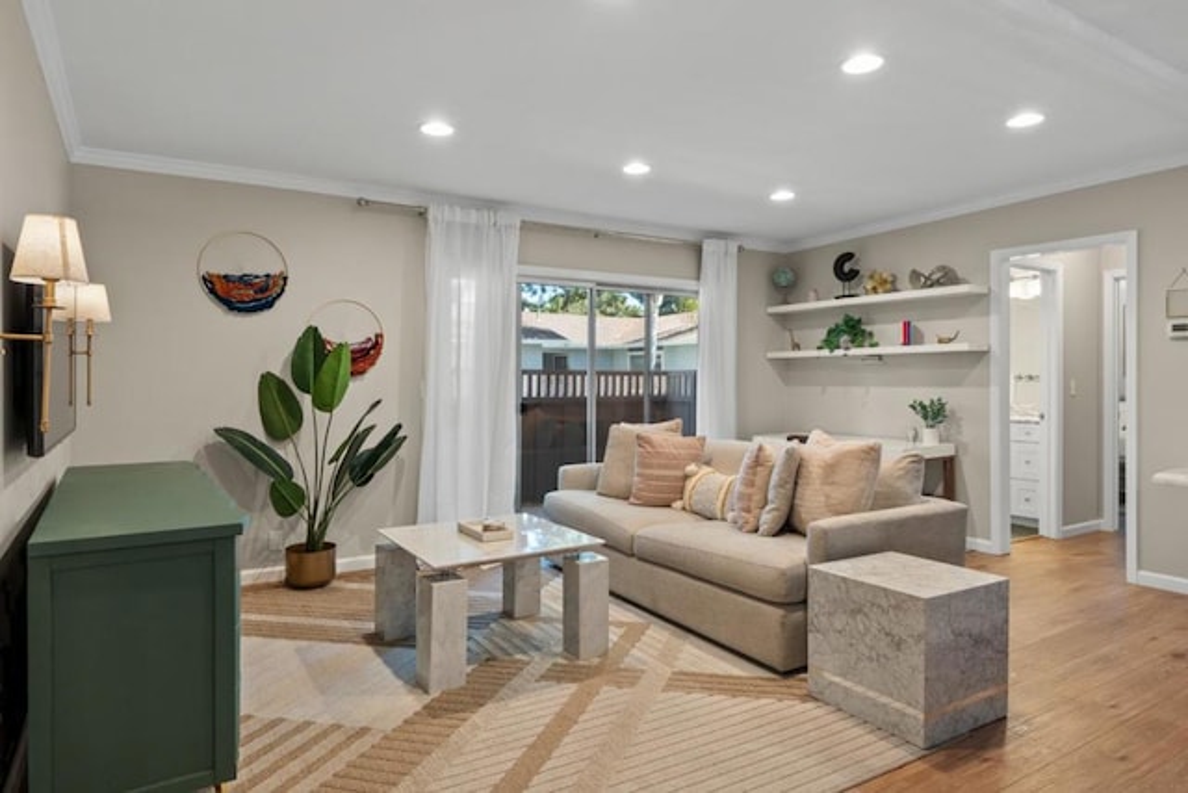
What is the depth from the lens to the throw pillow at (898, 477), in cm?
337.1
